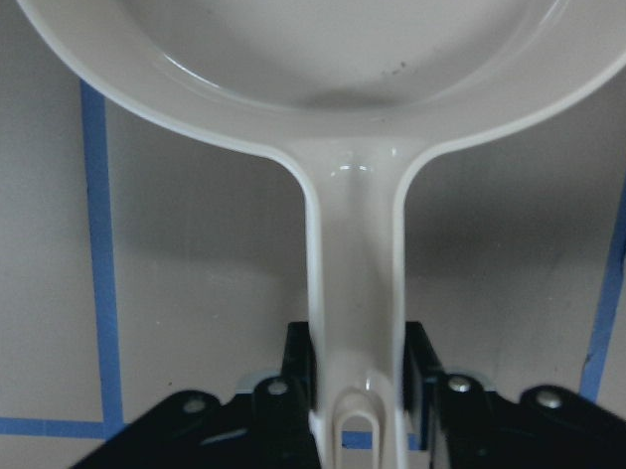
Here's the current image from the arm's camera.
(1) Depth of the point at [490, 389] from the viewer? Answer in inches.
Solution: approximately 4.3 inches
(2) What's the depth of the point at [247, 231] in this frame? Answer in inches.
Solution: approximately 8.3 inches
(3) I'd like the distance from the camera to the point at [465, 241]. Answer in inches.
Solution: approximately 8.3 inches
